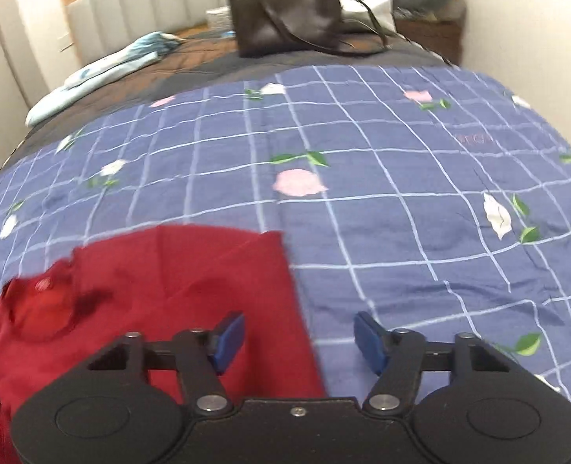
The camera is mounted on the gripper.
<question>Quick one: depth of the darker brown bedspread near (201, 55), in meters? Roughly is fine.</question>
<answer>approximately 0.83 m</answer>
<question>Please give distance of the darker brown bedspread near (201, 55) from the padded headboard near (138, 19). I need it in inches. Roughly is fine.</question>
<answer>approximately 28 in</answer>
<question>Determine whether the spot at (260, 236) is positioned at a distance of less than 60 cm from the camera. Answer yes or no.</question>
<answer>yes</answer>
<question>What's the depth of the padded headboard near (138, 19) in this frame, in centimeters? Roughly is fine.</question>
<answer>approximately 106 cm</answer>
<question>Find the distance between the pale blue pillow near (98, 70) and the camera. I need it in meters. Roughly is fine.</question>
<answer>approximately 0.85 m</answer>
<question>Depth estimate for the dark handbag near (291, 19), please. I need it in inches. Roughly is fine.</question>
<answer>approximately 25 in</answer>
